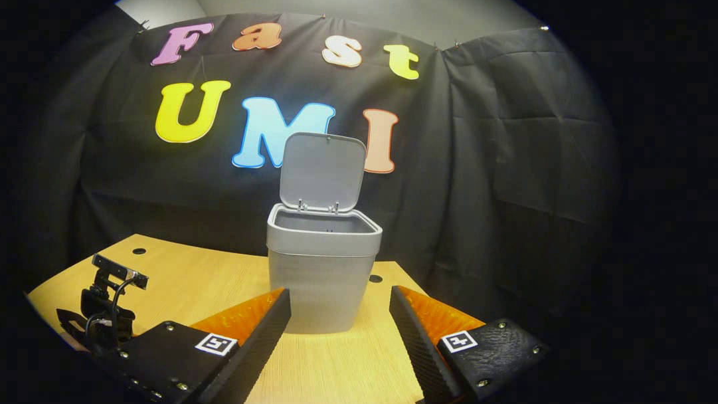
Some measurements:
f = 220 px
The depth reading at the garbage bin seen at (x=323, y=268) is 33.7 cm.
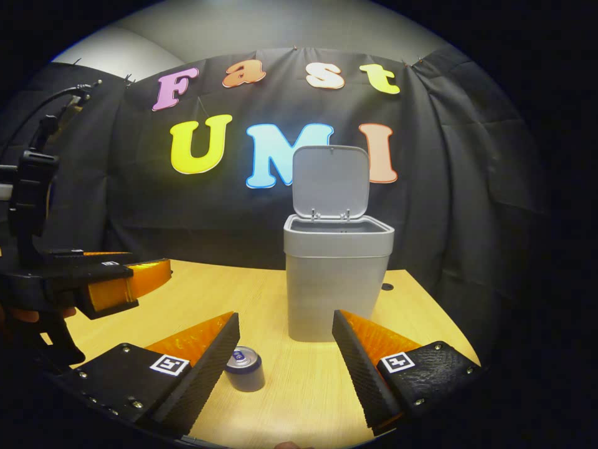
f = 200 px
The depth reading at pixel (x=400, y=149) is 74.5 cm.
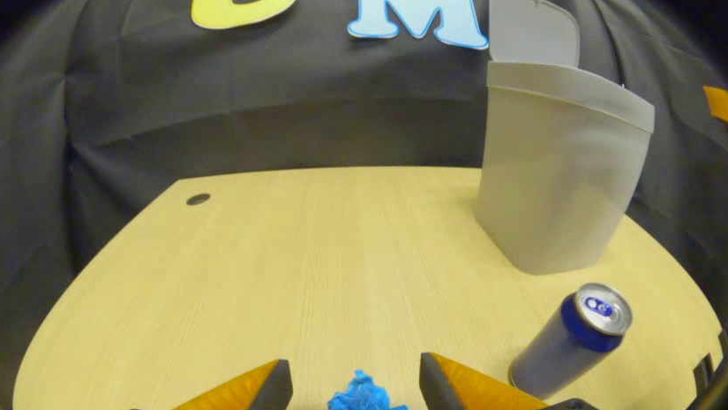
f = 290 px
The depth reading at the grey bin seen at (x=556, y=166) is 28.6 cm.
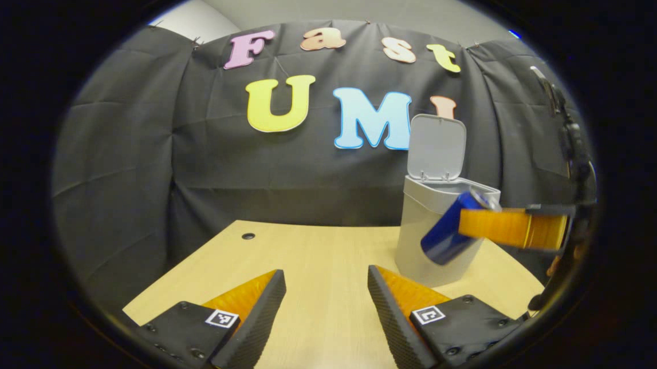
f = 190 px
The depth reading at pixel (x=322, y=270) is 49.8 cm.
